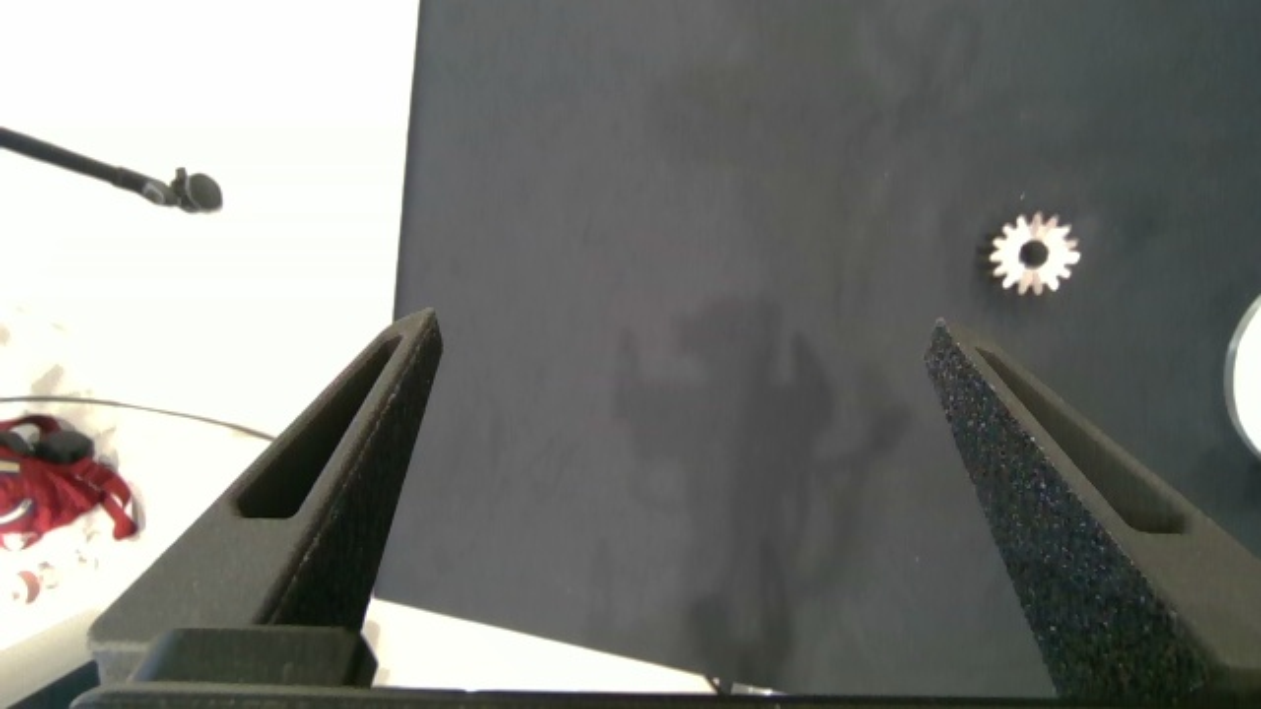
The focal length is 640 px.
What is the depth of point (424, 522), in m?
0.446
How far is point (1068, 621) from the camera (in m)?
0.084
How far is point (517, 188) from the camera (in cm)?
41.1
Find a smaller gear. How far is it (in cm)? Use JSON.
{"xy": [1035, 255], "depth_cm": 34.7}
